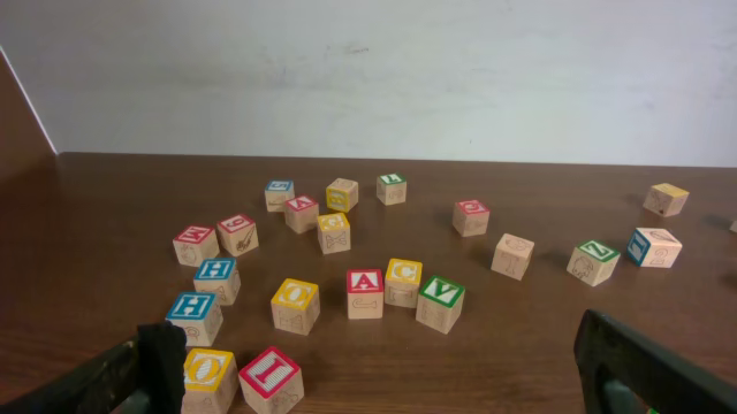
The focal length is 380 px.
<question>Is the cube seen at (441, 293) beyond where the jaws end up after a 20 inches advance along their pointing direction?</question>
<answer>No.</answer>
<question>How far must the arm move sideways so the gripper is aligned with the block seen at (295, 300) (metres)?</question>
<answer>0.06 left</answer>
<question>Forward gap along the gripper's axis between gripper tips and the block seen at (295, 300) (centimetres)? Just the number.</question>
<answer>17</answer>
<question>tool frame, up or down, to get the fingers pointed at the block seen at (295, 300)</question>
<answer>down</answer>
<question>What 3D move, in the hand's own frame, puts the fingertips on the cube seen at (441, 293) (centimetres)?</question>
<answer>6 right / 13 down / 17 forward</answer>
